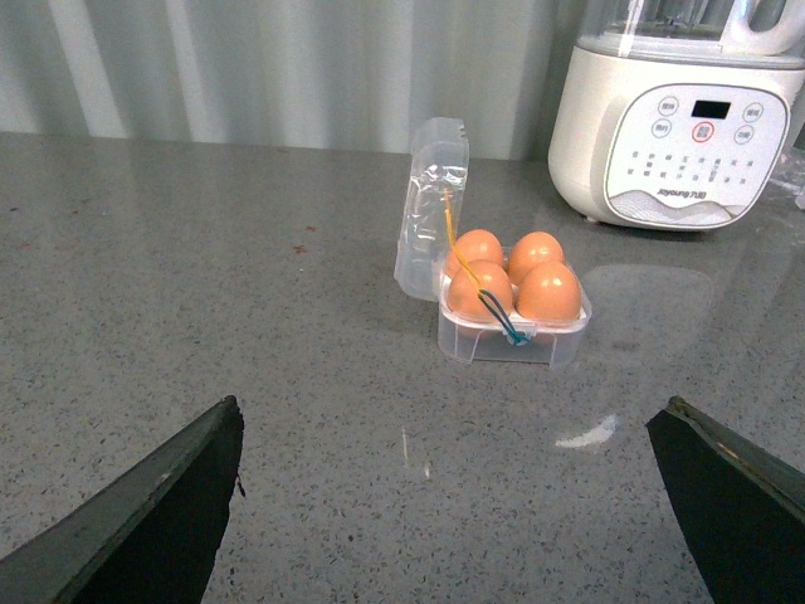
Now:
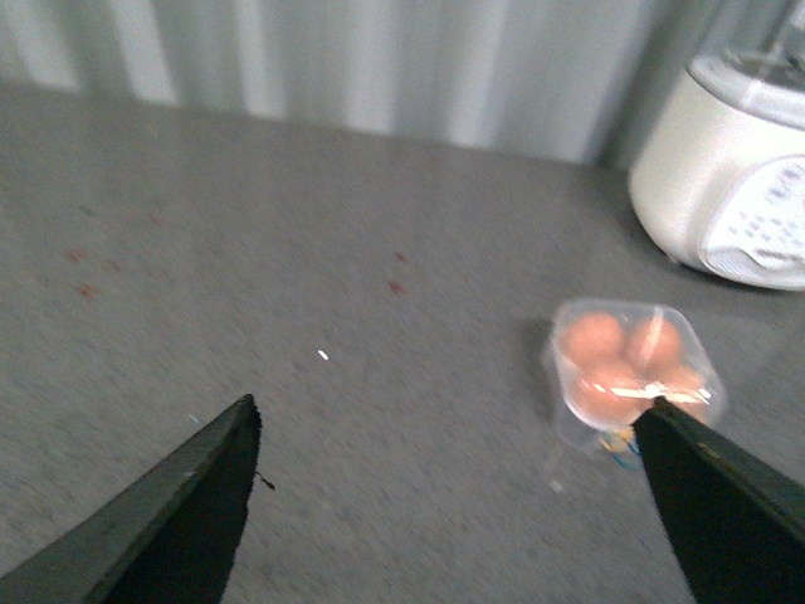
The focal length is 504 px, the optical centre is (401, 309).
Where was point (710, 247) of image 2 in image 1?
[612, 191]
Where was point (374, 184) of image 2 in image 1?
[306, 186]
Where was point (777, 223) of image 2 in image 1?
[669, 158]
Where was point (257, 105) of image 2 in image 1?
[201, 133]
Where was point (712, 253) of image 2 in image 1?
[616, 198]
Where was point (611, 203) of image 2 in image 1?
[540, 186]
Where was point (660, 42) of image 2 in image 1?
[562, 34]
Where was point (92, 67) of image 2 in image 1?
[50, 112]
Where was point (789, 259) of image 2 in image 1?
[691, 195]
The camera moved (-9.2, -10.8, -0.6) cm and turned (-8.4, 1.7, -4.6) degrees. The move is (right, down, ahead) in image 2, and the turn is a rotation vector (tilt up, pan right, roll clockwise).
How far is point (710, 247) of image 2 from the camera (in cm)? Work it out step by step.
Same point in image 1: (612, 191)
Lens distortion: small
Corrected for the turn = (612, 191) rotated by (8.4, -1.7, 4.6) degrees = (615, 129)
Disparity in y = 129 - 247 = -118 px
Pixels from centre = 129 - 309 = -180 px
Depth = (focal length · move down - pixels from centre · move ahead) / disparity = (504 · (-10.8) - (-180) · (-0.6)) / (-118) = (-5443.2 - 108) / (-118) = -5551.2 / (-118) = 47.0 cm
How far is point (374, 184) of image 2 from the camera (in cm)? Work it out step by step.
Same point in image 1: (306, 186)
Lens distortion: small
Corrected for the turn = (306, 186) rotated by (8.4, -1.7, 4.6) degrees = (299, 95)
Disparity in y = 95 - 184 = -89 px
Pixels from centre = 95 - 309 = -214 px
Depth = (focal length · move down - pixels from centre · move ahead) / disparity = (504 · (-10.8) - (-214) · (-0.6)) / (-89) = (-5443.2 - 128.4) / (-89) = -5571.6 / (-89) = 62.6 cm
